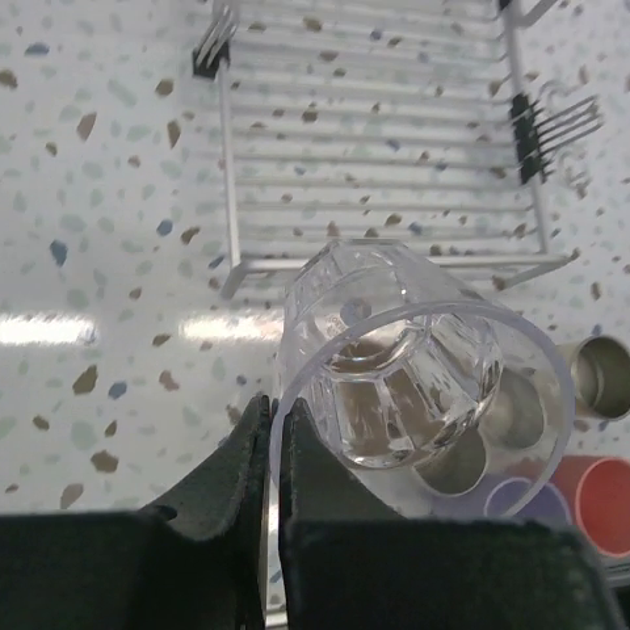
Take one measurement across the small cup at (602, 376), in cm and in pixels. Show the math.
True size ≈ 7.7 cm
Endpoints: (591, 338), (615, 419)
Size in pixels = √((615 - 591)² + (419 - 338)²) = 84 px
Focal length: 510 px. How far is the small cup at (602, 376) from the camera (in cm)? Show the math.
Distance = focal length · true size / size in pixels = 510 · 7.7 / 84 = 46.8 cm
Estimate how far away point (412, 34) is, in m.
0.559
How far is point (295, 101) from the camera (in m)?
0.506
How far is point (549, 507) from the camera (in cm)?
40.7
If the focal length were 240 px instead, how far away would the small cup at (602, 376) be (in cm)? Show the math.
Distance = focal length · true size / size in pixels = 240 · 7.7 / 84 = 22.0 cm
